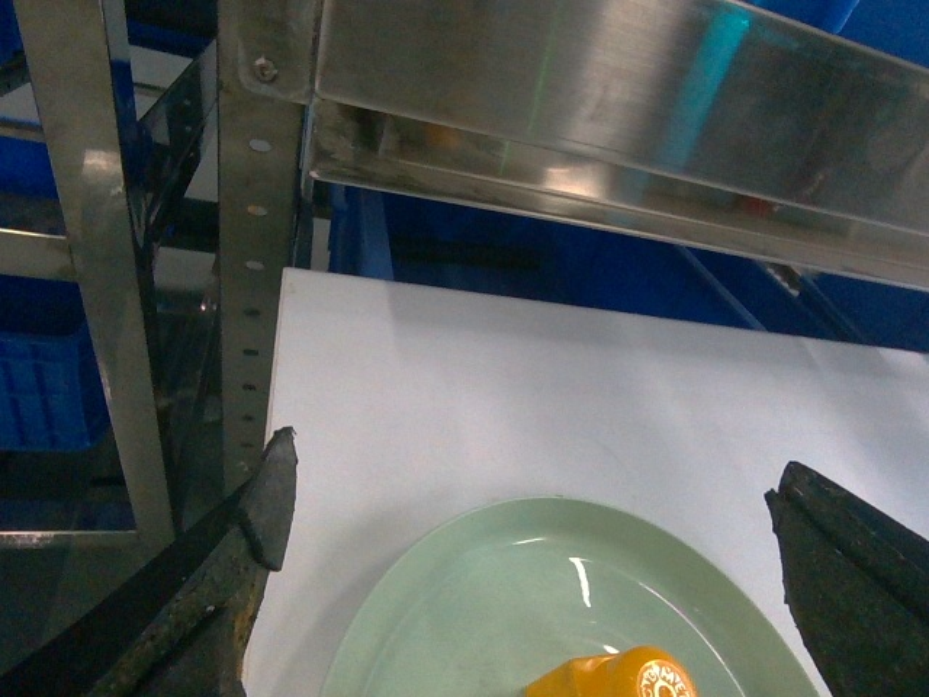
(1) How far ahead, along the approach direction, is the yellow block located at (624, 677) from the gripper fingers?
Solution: About 2.0 centimeters.
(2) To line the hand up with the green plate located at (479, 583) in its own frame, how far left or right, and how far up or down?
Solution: Left 0.7 centimeters / down 11.4 centimeters.
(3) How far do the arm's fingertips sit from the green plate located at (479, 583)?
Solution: About 13.5 centimeters.
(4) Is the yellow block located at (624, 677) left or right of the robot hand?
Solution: Right.
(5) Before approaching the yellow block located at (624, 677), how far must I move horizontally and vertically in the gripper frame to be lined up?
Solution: Right 3.3 centimeters / down 8.9 centimeters.
